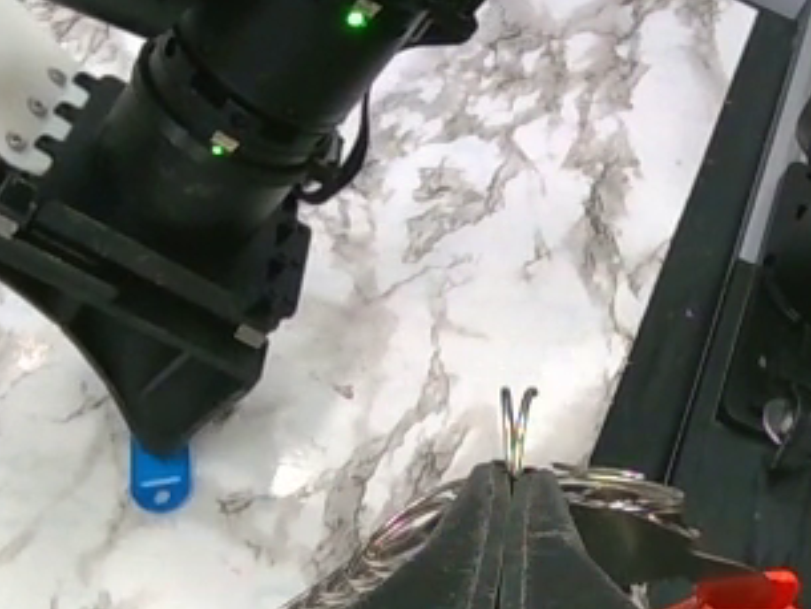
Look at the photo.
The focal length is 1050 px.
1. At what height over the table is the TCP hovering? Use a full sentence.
The fingertips are 25.1 cm off the table.
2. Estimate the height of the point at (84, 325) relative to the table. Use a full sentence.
Measured up from the table, the point at (84, 325) is at 7.9 cm.
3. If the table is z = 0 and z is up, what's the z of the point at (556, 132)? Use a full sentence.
The point at (556, 132) is 0.0 cm above the table.
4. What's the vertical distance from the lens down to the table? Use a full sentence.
The lens's height over the table is 38.0 cm.
